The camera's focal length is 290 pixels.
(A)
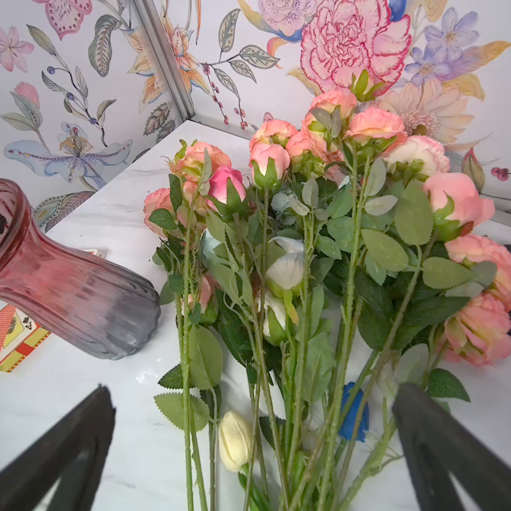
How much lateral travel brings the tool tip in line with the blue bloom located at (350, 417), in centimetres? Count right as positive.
+8.4

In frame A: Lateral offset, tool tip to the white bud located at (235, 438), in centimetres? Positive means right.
-1.6

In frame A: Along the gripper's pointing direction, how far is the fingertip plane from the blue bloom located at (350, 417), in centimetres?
9.6

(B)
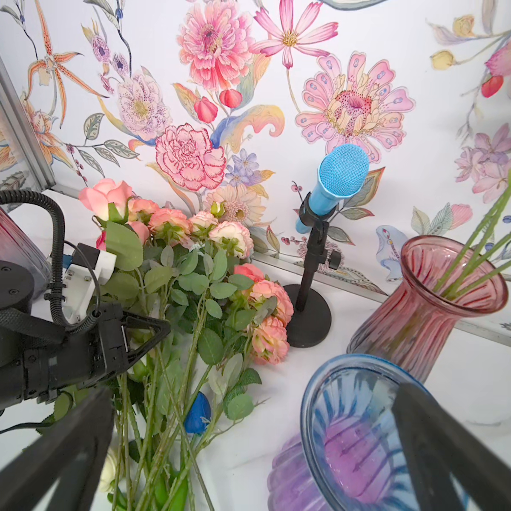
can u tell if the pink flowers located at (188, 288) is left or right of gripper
left

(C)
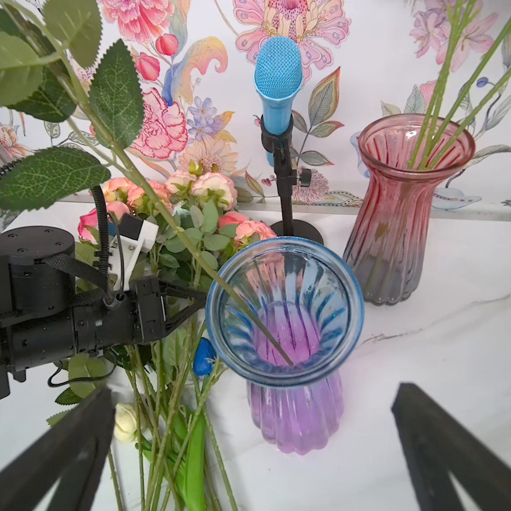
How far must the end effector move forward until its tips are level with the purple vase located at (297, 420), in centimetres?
10.3

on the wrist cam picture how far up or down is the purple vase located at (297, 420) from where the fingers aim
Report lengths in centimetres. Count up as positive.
-16.1

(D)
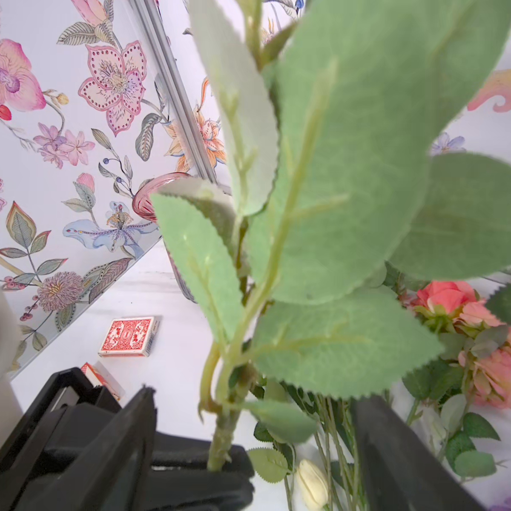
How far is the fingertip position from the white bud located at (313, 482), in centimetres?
29.7

